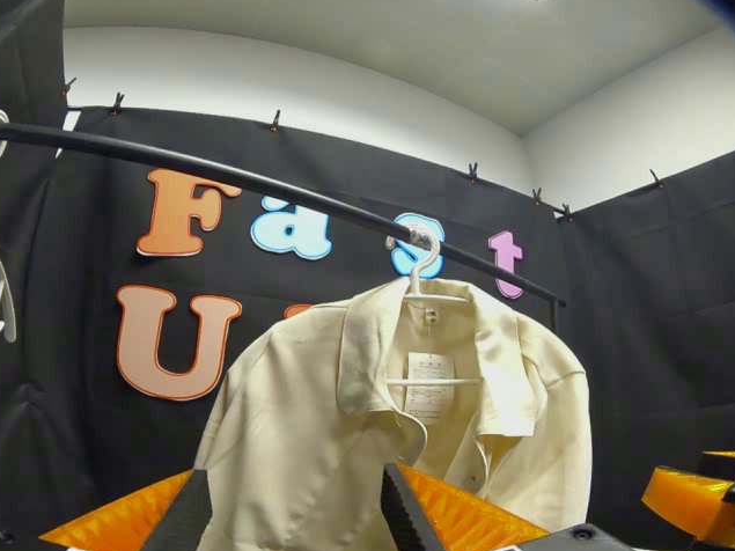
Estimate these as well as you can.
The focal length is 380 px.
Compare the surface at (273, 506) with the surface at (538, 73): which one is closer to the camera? The surface at (273, 506).
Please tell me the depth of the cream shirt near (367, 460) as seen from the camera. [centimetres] 29.9cm.
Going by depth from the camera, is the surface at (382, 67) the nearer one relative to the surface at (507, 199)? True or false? False.
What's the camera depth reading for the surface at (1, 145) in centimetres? 16.5cm.
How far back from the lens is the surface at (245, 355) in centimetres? 36.2cm.
